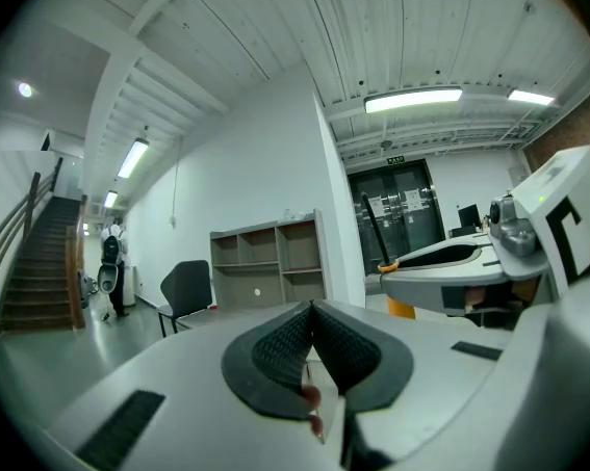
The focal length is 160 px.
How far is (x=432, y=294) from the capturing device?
84 mm

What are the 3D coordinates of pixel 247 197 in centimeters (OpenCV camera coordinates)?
(-37.2, -29.4, 116.8)

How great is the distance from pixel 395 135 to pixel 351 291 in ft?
8.51

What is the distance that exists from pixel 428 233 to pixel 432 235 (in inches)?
4.13

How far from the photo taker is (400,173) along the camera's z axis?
2.88m

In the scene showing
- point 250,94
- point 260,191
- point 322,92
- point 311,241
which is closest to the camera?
point 311,241

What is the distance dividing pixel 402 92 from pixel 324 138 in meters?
1.11

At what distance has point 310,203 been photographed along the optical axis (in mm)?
953

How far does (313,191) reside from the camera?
0.95 meters

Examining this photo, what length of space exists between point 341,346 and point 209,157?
6.056 feet

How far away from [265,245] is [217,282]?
49.9 centimetres

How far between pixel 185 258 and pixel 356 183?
3437 mm

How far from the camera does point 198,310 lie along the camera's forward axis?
3.541 feet

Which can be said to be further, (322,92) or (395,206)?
(395,206)

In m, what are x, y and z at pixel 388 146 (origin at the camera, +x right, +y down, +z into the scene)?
(1.457, -1.396, 1.980)

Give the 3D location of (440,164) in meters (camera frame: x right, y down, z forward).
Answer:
(3.178, -1.514, 2.413)

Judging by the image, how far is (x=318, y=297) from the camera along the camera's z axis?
90.8 cm

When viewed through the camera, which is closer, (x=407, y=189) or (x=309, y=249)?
(x=309, y=249)

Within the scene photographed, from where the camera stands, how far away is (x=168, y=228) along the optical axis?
68.59 inches

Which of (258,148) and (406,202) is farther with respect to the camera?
(406,202)

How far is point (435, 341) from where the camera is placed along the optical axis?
0.138 ft

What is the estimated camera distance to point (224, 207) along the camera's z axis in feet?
4.19

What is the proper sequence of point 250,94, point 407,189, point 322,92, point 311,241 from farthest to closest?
point 407,189, point 322,92, point 250,94, point 311,241
